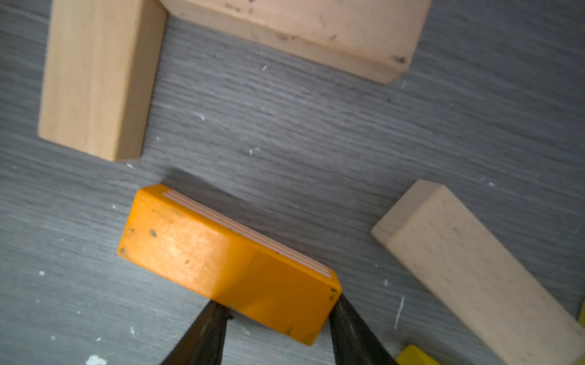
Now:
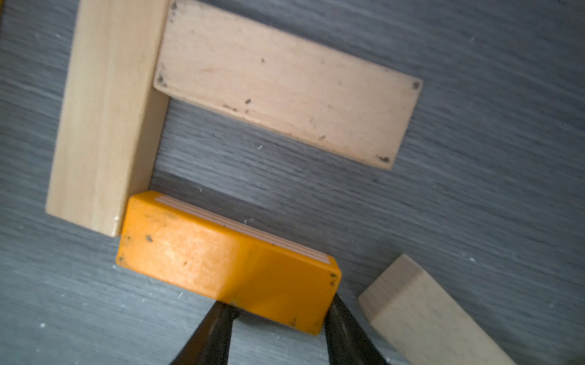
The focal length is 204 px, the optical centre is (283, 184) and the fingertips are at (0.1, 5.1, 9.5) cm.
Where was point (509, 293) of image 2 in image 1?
[530, 219]
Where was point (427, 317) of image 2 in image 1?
[447, 236]
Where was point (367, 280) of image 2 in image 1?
[381, 211]
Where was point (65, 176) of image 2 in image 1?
[57, 94]
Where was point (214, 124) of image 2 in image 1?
[215, 43]
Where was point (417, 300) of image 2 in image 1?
[437, 217]
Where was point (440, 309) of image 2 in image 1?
[461, 227]
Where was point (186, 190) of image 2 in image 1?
[187, 119]
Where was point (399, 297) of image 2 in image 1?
[417, 216]
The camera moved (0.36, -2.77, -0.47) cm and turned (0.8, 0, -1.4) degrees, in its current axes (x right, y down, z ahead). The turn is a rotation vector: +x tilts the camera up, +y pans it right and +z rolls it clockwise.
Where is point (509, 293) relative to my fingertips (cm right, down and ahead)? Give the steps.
In image 1: (530, 219)
Lens distortion: small
Corrected for the turn = (530, 219) rotated by (-0.8, 0, 1.4) degrees = (530, 228)
Shift in y = 228 - 293 = -65 px
Pixels from centre = 228 - 184 = 44 px
Depth = (focal length * move down - pixels from centre * move ahead) / shift = (204 * (-2.77) - 44 * (-0.47)) / (-65) = (-565.08 - (-20.68)) / (-65) = -544.4 / (-65) = 8.4 cm
Right of the camera ≈ 9.3 cm
Down from the camera ≈ 4.2 cm
From the fingertips = (right, down, depth) - fingertips = (9.3, 4.2, 8.4) - (0.1, 5.1, 9.5) = (9.2, -0.9, -1.1) cm
Would closing now pinch that exact spot? no
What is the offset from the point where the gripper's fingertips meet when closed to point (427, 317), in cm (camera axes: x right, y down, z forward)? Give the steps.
In image 1: (447, 236)
Lens distortion: small
Corrected for the turn = (447, 236) rotated by (-0.8, 0, 1.4) degrees = (446, 243)
Shift in y = 243 - 317 = -74 px
Pixels from centre = 243 - 184 = 59 px
Depth = (focal length * move down - pixels from centre * move ahead) / shift = (204 * (-2.77) - 59 * (-0.47)) / (-74) = (-565.08 - (-27.73)) / (-74) = -537.35 / (-74) = 7.3 cm
Right of the camera ≈ 5.1 cm
Down from the camera ≈ 4.4 cm
From the fingertips = (right, down, depth) - fingertips = (5.1, 4.4, 7.3) - (0.1, 5.1, 9.5) = (5.0, -0.7, -2.2) cm
Would closing now pinch that exact spot? no
